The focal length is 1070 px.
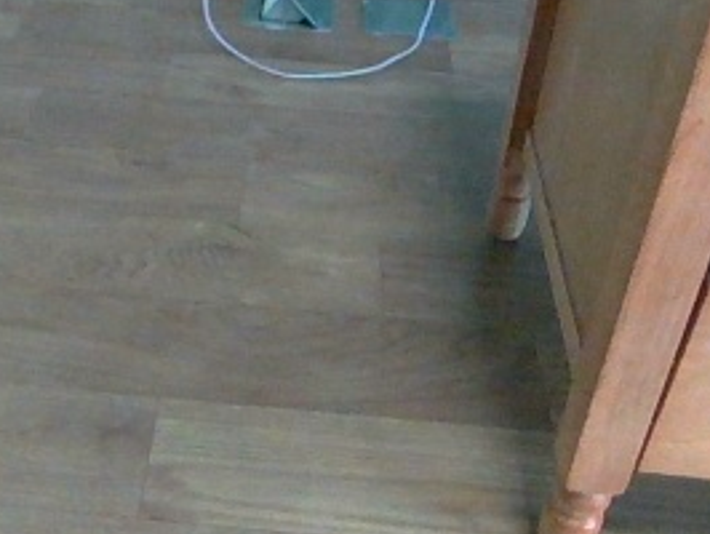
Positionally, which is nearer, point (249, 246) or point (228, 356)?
point (228, 356)

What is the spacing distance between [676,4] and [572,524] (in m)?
0.353

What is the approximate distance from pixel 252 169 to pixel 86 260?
22.0cm

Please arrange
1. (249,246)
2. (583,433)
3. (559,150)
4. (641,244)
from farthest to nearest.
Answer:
(249,246), (559,150), (583,433), (641,244)

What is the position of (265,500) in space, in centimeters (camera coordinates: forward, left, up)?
(77.4, 6.5, -16.5)

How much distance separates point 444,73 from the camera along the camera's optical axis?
4.318ft

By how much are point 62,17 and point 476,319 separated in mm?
722

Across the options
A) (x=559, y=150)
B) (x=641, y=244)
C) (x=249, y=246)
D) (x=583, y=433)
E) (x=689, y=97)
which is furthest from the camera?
(x=249, y=246)

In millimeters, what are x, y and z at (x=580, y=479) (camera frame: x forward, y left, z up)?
(688, -137, -129)

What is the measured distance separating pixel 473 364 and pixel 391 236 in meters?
0.179

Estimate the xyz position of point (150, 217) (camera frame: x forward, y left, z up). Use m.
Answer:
(1.025, 0.199, 0.048)

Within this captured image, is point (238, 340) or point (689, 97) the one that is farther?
point (238, 340)

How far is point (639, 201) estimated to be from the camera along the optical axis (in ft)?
1.847

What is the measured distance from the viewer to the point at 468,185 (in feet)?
3.680

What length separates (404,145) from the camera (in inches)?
46.18

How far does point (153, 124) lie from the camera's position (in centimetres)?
115.8

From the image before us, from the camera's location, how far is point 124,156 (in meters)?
1.100

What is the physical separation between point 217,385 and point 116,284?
0.154 m

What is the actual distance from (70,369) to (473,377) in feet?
1.075

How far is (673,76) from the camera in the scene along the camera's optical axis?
523 mm

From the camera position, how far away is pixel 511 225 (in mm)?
1037

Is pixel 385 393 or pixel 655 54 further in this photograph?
pixel 385 393

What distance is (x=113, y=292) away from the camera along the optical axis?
0.933 metres
